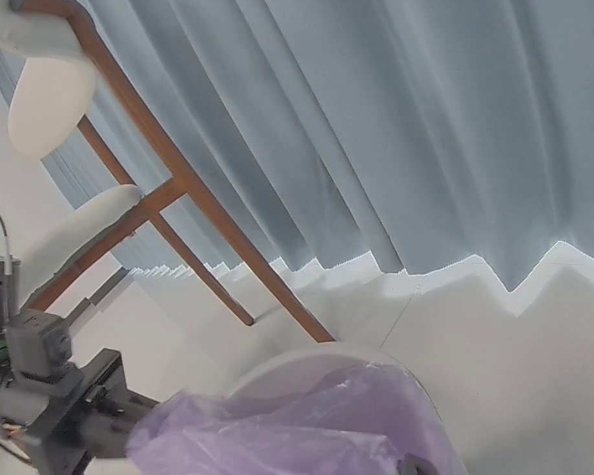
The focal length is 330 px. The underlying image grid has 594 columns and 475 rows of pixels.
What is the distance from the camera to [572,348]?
314mm

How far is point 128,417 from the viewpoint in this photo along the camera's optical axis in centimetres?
19.7

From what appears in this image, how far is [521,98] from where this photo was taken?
0.366 m

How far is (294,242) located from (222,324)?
14.03 inches

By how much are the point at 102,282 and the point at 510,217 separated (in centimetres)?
402.0

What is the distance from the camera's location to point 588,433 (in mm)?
221

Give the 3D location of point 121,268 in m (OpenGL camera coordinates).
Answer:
(-1.920, -0.281, -3.606)

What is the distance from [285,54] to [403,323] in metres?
0.482

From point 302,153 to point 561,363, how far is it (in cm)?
58.4

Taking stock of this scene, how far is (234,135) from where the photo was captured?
2.552ft

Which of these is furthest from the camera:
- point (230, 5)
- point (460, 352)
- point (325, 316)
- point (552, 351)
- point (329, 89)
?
point (325, 316)

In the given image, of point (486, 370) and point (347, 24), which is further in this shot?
point (347, 24)

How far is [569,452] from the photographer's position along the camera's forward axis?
22.0 cm

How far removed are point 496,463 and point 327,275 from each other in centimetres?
63.9

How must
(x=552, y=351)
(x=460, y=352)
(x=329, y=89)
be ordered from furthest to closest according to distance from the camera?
(x=329, y=89) > (x=460, y=352) > (x=552, y=351)

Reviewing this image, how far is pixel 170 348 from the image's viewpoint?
1.115m

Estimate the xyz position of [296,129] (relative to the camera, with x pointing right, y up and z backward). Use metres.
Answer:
(-0.007, 0.208, -0.653)

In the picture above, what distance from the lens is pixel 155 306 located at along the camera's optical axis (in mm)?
1659

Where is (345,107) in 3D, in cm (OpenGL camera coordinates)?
(6.5, 19.5, -49.0)

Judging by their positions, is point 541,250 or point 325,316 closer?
point 541,250

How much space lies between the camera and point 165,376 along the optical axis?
0.954 meters

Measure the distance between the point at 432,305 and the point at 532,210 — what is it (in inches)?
9.54
